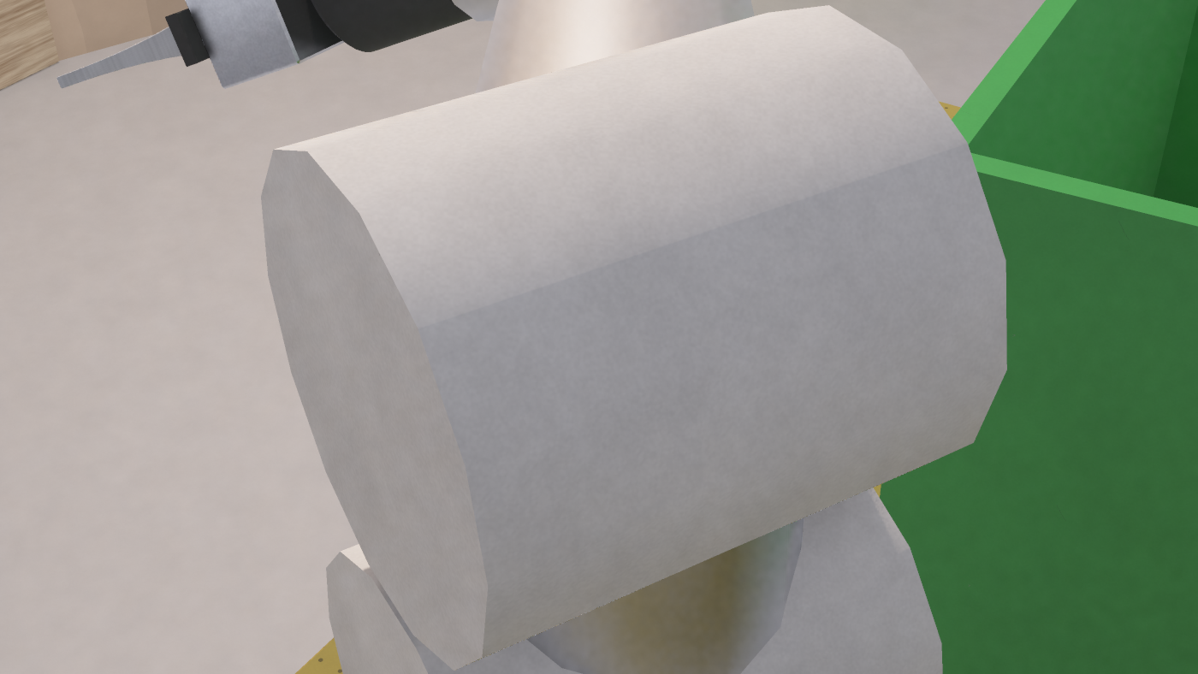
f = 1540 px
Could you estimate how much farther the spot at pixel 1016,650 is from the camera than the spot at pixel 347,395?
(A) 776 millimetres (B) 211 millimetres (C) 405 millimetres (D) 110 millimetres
B
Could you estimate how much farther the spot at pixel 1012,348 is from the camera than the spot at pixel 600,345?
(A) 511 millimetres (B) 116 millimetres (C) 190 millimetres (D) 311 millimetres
C
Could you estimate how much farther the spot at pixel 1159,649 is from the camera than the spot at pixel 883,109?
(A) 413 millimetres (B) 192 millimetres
B
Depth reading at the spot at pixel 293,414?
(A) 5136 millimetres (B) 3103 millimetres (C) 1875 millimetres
C
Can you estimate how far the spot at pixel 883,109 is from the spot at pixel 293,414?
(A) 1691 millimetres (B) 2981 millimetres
A
